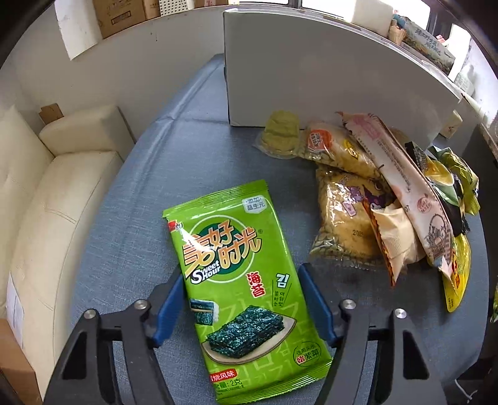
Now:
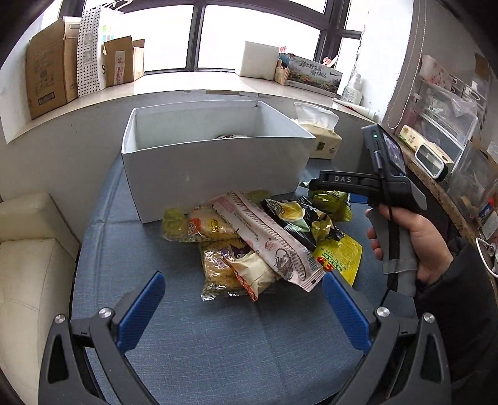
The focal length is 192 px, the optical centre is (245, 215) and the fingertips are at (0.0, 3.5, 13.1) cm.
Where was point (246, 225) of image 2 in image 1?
[394, 163]
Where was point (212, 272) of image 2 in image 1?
[336, 217]
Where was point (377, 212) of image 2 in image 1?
out of view
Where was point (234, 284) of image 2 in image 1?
[362, 249]
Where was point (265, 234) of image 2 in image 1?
[421, 186]
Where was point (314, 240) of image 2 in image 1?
[460, 221]
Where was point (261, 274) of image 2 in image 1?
[409, 246]
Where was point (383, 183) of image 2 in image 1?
out of view
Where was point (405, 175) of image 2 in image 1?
out of view
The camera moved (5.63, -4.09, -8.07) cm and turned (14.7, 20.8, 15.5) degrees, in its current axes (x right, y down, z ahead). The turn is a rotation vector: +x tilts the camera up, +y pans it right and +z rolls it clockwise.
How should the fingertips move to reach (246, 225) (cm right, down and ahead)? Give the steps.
In image 1: (394, 163)
Lens distortion: too large to triangulate
Depth ≈ 23.1 cm
Right of the camera ≈ 0.0 cm
Down from the camera ≈ 1.1 cm
Offset = (right, down, depth) − fingertips = (0.0, 1.1, 23.1) − (0.0, 3.5, 13.1) = (0.0, -2.4, 10.0) cm
Would the fingertips close on that exact spot? no
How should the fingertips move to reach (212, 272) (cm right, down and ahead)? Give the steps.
In image 1: (336, 217)
Lens distortion: too large to triangulate
Depth ≈ 20.9 cm
Right of the camera ≈ -3.8 cm
Down from the camera ≈ 6.4 cm
Offset = (right, down, depth) − fingertips = (-3.8, 6.4, 20.9) − (0.0, 3.5, 13.1) = (-3.8, 2.9, 7.8) cm
Would the fingertips close on that exact spot? no
